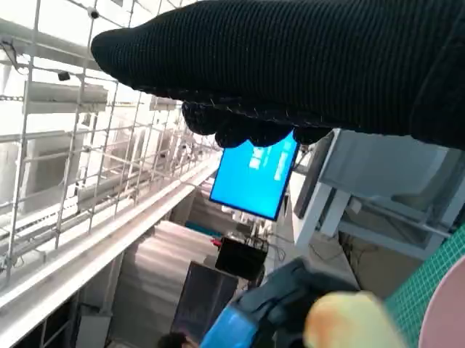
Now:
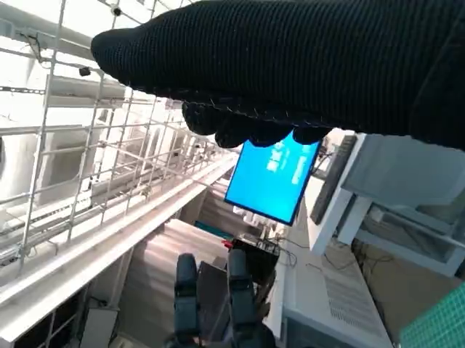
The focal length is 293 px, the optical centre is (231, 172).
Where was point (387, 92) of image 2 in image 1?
on the gripper
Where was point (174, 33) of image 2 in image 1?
on the gripper
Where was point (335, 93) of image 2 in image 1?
on the gripper
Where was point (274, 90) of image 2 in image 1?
on the gripper
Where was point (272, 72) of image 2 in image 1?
on the gripper
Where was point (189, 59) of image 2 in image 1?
on the gripper
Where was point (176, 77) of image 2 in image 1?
on the gripper
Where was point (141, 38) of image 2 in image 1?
on the gripper
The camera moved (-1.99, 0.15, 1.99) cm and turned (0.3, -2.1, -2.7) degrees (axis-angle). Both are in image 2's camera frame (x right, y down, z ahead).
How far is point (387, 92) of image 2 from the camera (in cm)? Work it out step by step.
Match in image 1: it moves with the camera, so can't triangulate
Estimated depth ~ 5.3 cm
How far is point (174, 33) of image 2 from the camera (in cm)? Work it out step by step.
Match in image 1: it moves with the camera, so can't triangulate
Estimated depth ~ 6.7 cm
